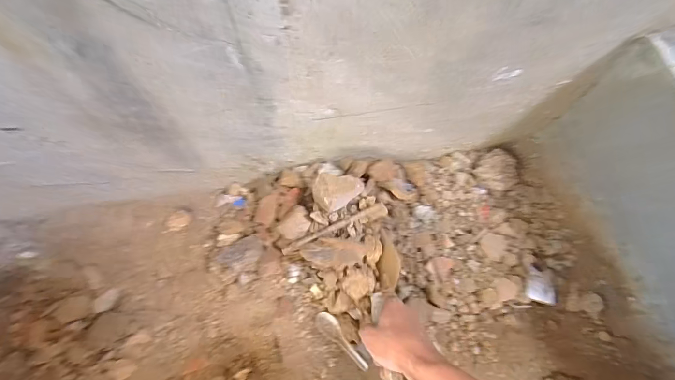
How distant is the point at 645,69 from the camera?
488 mm

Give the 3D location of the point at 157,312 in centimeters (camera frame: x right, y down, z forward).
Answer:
(-34.6, 23.5, 66.4)

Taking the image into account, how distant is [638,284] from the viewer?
556 millimetres

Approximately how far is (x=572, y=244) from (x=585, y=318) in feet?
0.424

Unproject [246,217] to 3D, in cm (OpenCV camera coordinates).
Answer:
(-17.3, 5.2, 66.1)

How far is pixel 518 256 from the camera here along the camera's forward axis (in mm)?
606

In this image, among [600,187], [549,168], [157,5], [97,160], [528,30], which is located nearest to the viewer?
[157,5]

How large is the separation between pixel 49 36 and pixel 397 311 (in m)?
0.502

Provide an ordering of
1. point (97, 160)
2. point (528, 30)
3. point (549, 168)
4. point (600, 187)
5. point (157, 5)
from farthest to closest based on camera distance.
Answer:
point (549, 168) → point (600, 187) → point (97, 160) → point (528, 30) → point (157, 5)

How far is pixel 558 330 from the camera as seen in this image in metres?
0.588

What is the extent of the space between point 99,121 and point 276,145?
0.246 meters

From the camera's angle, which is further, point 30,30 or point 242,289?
point 242,289

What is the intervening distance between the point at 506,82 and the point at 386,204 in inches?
10.70

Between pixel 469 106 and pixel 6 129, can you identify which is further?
pixel 469 106

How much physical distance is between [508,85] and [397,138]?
0.616 feet

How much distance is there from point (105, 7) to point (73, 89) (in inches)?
5.27

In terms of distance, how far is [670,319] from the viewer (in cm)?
51.1

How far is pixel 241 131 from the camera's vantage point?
0.526 meters

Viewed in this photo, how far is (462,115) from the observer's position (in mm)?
597

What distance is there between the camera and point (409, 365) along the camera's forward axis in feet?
1.343

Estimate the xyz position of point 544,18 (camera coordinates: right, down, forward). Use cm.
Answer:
(25.8, -21.4, 43.0)

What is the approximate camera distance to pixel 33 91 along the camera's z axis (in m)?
0.401

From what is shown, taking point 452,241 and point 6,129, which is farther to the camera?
point 452,241
